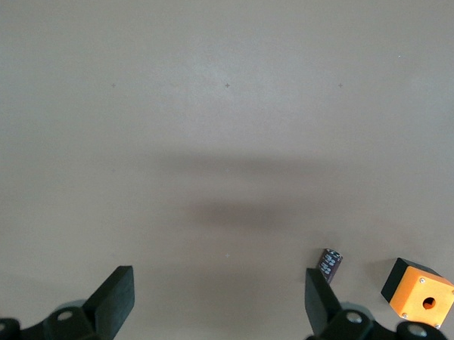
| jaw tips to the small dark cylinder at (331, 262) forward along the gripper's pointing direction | 30.7 centimetres |
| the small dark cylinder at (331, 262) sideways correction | 16.2 centimetres right |
